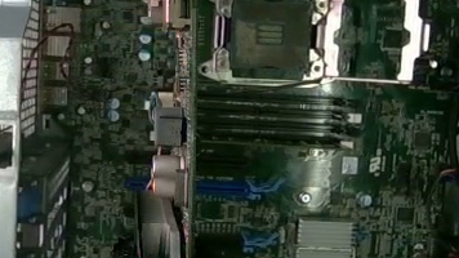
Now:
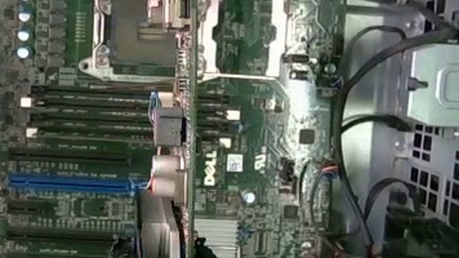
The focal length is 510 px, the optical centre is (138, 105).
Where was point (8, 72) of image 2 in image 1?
[126, 75]
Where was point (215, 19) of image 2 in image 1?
[338, 23]
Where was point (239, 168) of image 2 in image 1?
[353, 170]
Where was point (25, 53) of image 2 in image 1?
[146, 56]
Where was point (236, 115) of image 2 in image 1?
[358, 118]
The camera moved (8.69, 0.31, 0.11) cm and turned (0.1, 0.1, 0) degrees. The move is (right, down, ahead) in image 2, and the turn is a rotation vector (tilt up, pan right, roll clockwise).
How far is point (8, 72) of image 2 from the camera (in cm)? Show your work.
Same point in image 1: (126, 75)
Lens distortion: small
Without the rotation = (126, 75) rotated by (-0.1, -0.1, 0) degrees = (125, 76)
Shift in x = 125 − 8 = 117 px
Pixels from centre = 125 − 138 = -13 px
Depth = (focal length × move right − pixels from centre × move ahead) ÷ shift = (510 × 8.69 − (-13) × 0.11) ÷ 117 = (4431.9 − (-1.43)) ÷ 117 = 4433.33 ÷ 117 = 37.9 cm
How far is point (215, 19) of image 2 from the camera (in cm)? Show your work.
Same point in image 1: (338, 23)
Lens distortion: small
Without the rotation = (338, 23) rotated by (-0.1, -0.1, 0) degrees = (337, 24)
Shift in x = 337 − 215 = 122 px
Pixels from centre = 337 − 138 = 199 px
Depth = (focal length × move right − pixels from centre × move ahead) ÷ shift = (510 × 8.69 − 199 × 0.11) ÷ 122 = (4431.9 − 21.89) ÷ 122 = 4410.01 ÷ 122 = 36.1 cm
